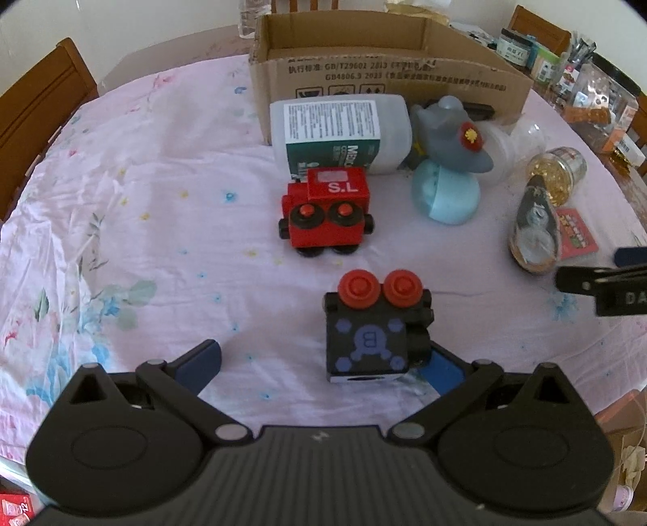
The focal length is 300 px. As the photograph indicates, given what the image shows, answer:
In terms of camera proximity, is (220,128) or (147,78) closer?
(220,128)

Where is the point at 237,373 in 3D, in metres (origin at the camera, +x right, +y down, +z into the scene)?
(-0.042, 0.051, 0.142)

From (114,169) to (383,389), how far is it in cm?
28.2

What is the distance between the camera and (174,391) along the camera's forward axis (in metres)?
0.075

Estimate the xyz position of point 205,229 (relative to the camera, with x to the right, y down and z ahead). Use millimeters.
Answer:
(-76, -28, 187)

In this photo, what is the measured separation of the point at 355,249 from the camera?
177mm

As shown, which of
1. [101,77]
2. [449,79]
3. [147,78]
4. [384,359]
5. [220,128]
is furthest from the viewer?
[101,77]

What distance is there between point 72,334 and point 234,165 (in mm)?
171

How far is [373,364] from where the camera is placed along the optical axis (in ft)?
0.391

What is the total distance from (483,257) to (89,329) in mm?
257

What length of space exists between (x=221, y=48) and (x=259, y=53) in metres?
0.308

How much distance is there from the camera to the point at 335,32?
1.069ft

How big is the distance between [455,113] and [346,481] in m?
0.188

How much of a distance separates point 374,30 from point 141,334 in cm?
46.3

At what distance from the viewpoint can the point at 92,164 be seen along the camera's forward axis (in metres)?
0.228

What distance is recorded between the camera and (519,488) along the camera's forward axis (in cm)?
3.5

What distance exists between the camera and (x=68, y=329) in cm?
14.4

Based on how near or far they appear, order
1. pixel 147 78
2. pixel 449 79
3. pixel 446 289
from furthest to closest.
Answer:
1. pixel 147 78
2. pixel 449 79
3. pixel 446 289

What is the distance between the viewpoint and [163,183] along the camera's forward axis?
0.680 feet

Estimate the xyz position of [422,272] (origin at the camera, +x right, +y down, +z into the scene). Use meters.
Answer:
(0.060, 0.000, 0.172)

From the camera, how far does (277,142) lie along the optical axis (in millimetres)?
158

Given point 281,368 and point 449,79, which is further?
point 449,79

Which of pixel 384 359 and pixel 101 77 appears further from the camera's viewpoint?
pixel 101 77
